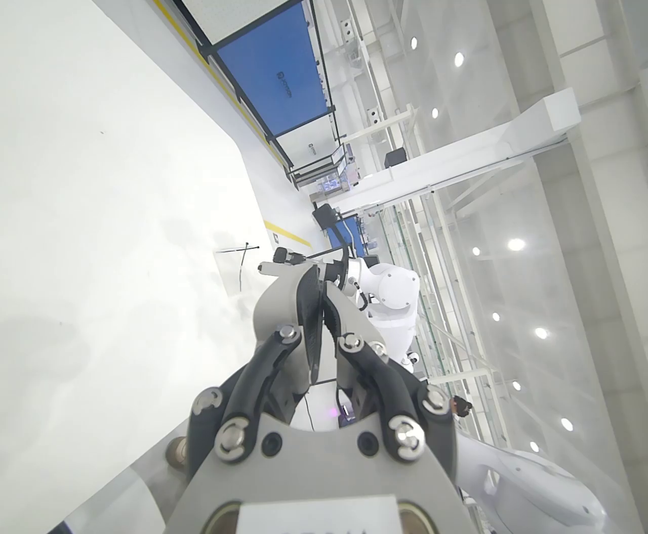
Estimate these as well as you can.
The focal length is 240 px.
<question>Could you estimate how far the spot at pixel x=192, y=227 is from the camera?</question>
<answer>Somewhere near 378 millimeters.</answer>
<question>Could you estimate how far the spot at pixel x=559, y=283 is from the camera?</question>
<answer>Somewhere near 2973 millimeters.</answer>
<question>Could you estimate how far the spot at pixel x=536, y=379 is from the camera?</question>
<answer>Somewhere near 3748 millimeters.</answer>
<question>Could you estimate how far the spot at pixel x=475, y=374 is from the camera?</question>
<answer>Somewhere near 4425 millimeters.</answer>
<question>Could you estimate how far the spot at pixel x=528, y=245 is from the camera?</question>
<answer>Somewhere near 3267 millimeters.</answer>
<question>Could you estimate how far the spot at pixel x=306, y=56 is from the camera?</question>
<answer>Somewhere near 2038 millimeters.</answer>
